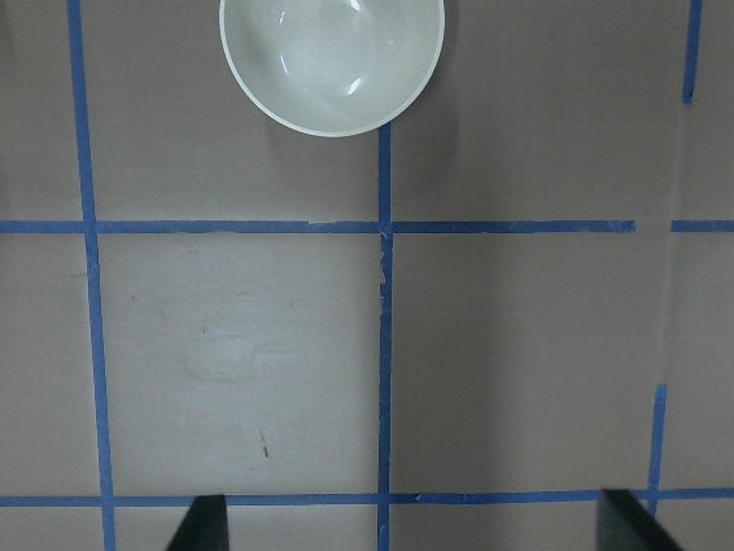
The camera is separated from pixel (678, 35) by 48 centimeters.
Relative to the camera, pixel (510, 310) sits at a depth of 51 centimeters.
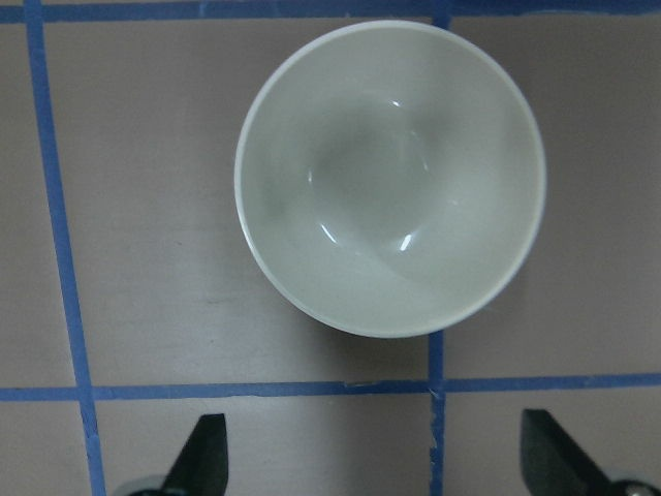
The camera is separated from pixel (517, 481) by 34 centimeters.
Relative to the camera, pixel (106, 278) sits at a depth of 31 centimeters.
